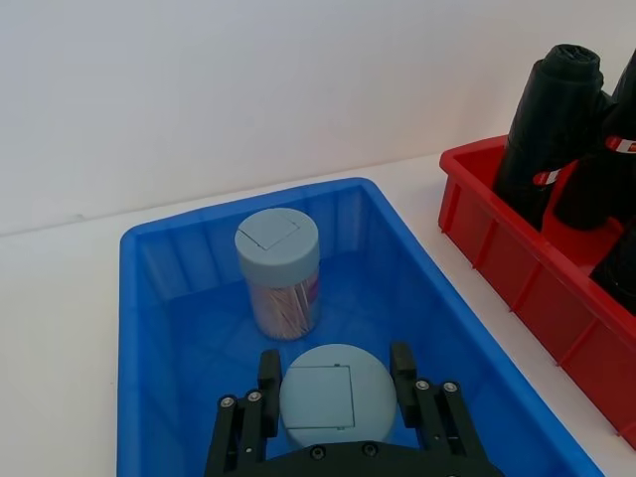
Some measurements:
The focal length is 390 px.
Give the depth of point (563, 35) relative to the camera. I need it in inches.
15.5 inches
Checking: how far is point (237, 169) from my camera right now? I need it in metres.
0.372 metres
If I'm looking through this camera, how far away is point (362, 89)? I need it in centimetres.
36.0 centimetres
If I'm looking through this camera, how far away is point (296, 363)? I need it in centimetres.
17.3 centimetres
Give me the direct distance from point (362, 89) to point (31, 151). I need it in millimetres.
277 millimetres
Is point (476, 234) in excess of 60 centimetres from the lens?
No
